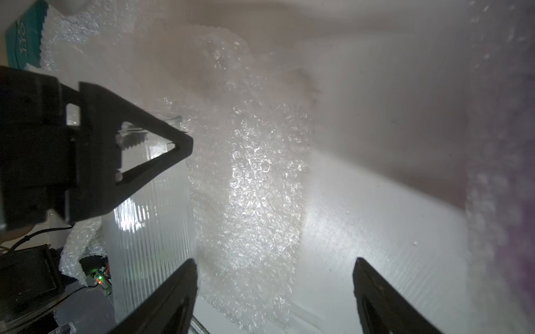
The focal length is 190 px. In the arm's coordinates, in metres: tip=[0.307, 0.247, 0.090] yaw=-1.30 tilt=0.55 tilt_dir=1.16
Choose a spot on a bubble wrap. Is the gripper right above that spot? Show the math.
Bubble wrap: at (186, 70)
Going straight down, the gripper lands at: (308, 215)
Gap right in the image ≈ -0.138 m
Gap up in the image ≈ 0.133 m
Image right, in the arm's axes = (cos(yaw), sin(yaw)) = (cos(-1.30), sin(-1.30)) = (0.267, -0.964)
Image up, in the arm's axes = (-sin(yaw), cos(yaw)) = (0.964, 0.267)
Move = gap right · image right + gap up · image up = -0.138 · (0.267, -0.964) + 0.133 · (0.964, 0.267) = (0.091, 0.169) m
New position = tip + move = (0.307, 0.247) + (0.091, 0.169) = (0.398, 0.416) m
Distance to move = √(0.091² + 0.169²) = 0.192 m
Lined up (within 0.02 m)? 0.192 ≥ 0.02, so no
